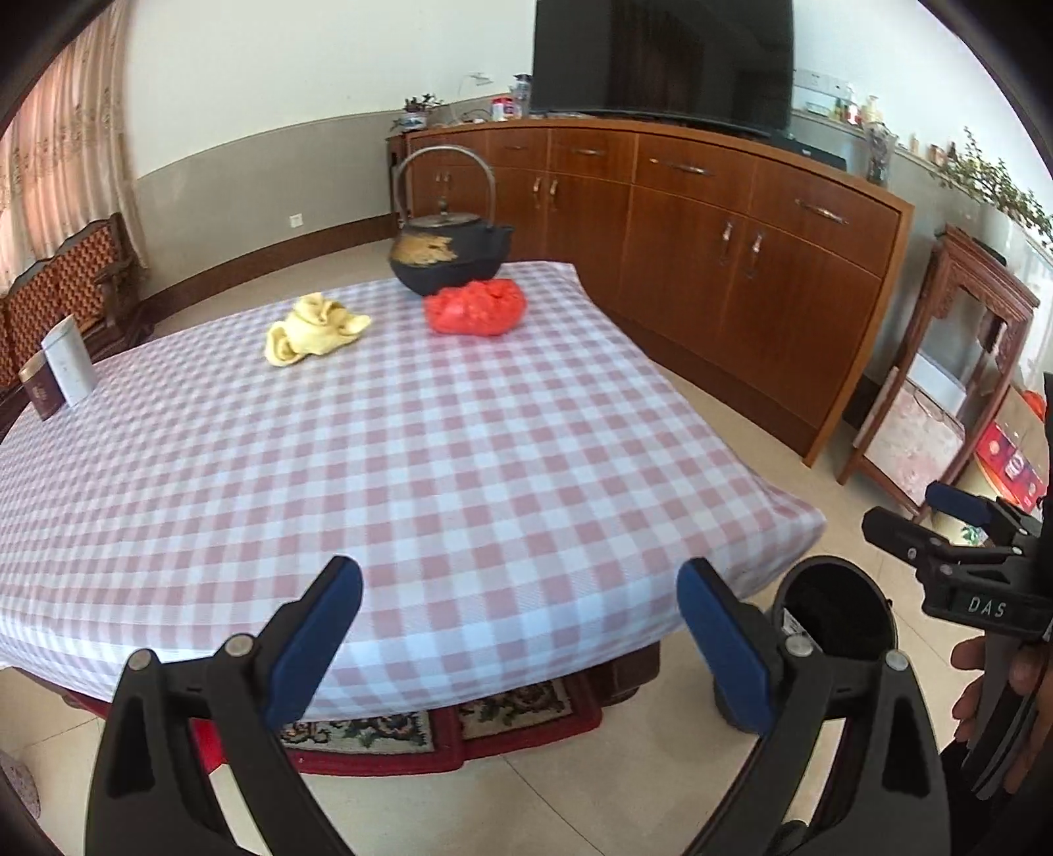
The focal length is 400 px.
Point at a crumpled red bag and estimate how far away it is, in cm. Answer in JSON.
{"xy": [476, 308], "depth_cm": 35.4}
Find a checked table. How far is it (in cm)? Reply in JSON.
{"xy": [422, 461], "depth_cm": 26.1}
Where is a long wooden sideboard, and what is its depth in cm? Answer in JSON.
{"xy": [724, 257], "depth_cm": 87.5}
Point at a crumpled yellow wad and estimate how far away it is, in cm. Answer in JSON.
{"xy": [314, 328], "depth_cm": 34.0}
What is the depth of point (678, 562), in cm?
20.4
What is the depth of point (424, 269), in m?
0.415
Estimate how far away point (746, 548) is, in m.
0.212
